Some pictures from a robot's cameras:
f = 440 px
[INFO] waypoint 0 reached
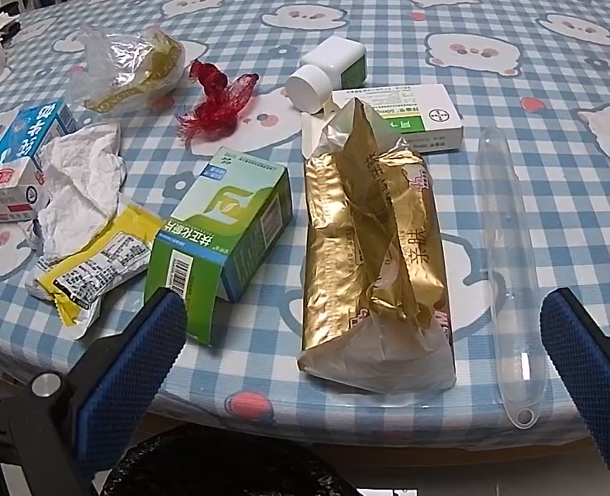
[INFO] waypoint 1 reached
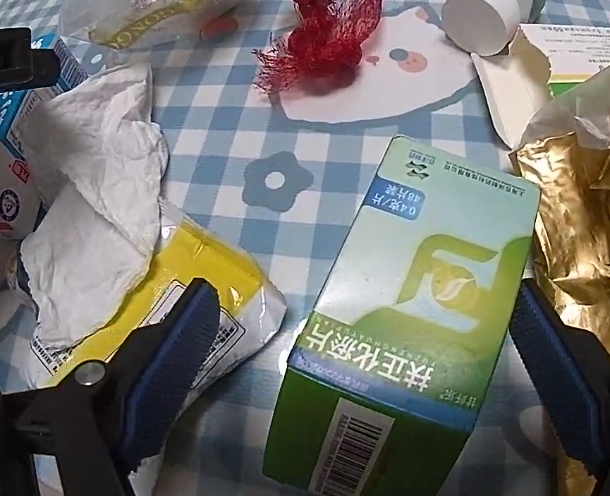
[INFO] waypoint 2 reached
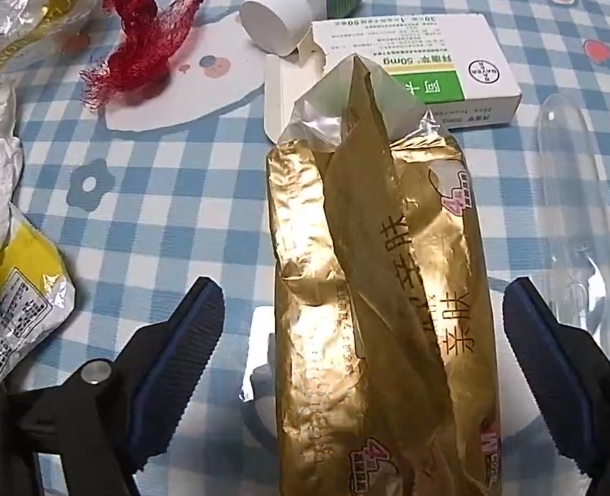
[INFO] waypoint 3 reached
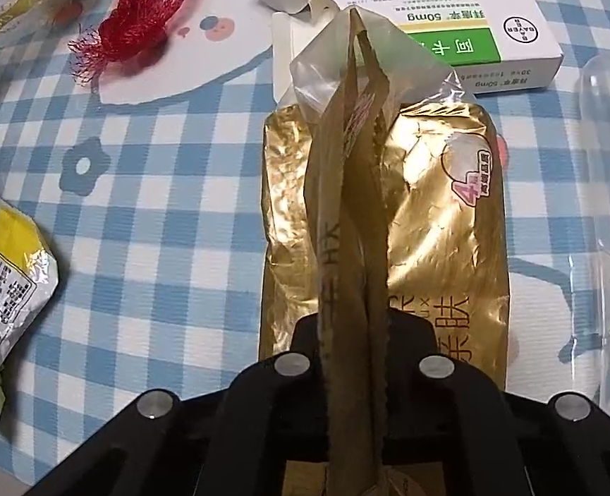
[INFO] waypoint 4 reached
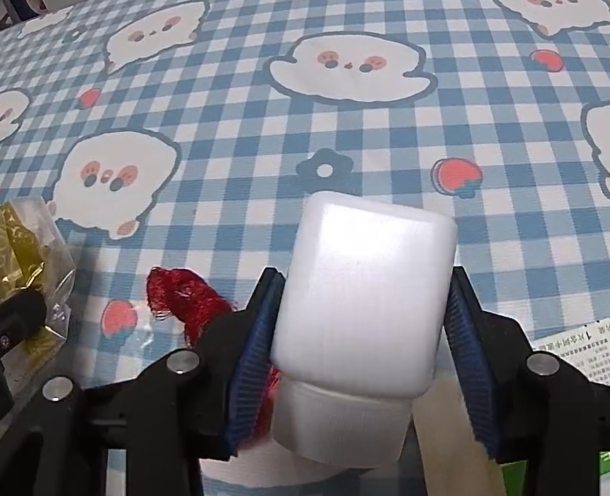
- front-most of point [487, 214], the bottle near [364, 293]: bottle near [364, 293]
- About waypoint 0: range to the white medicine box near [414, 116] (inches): 11.8
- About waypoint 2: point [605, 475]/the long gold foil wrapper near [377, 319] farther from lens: long gold foil wrapper near [377, 319]
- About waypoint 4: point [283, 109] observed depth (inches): 10.0
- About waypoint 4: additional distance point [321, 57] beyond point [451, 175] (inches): 2.4
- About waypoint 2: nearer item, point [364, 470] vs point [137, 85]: point [364, 470]
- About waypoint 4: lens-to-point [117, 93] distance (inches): 11.8
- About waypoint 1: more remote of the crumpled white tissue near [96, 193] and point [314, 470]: crumpled white tissue near [96, 193]
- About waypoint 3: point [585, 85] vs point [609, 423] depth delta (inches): 3.8
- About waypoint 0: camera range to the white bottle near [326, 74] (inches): 12.8
